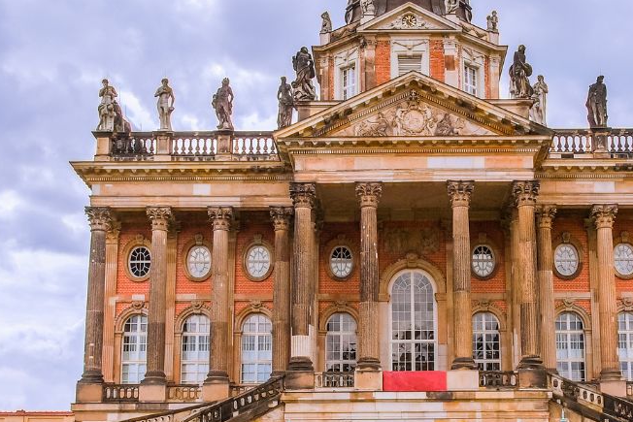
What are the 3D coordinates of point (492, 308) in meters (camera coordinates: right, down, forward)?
(5.80, 3.23, 37.78)

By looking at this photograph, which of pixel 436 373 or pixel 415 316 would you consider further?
pixel 415 316

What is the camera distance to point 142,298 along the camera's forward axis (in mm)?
39017

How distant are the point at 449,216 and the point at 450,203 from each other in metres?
2.68

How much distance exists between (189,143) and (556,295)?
520 inches

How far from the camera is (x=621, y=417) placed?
30.8 metres

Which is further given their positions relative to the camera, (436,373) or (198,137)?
(198,137)

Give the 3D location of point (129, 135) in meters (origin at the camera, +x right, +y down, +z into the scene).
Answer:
(-6.24, -2.53, 39.44)

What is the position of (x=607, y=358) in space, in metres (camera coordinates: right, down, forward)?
(9.18, 4.66, 35.96)

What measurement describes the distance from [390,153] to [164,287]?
8.94 metres

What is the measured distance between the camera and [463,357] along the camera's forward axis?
32.0m

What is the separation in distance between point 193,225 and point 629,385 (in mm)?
15364

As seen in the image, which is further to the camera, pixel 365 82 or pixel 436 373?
pixel 365 82

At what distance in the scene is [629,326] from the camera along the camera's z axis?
3768cm

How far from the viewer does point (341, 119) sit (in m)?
34.7

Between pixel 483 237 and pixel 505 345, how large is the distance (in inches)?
146

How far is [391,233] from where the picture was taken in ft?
126

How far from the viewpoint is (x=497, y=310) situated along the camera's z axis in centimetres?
3774

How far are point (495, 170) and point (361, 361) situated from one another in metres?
7.03

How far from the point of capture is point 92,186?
38.8 meters

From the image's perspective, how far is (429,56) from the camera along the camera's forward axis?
135ft
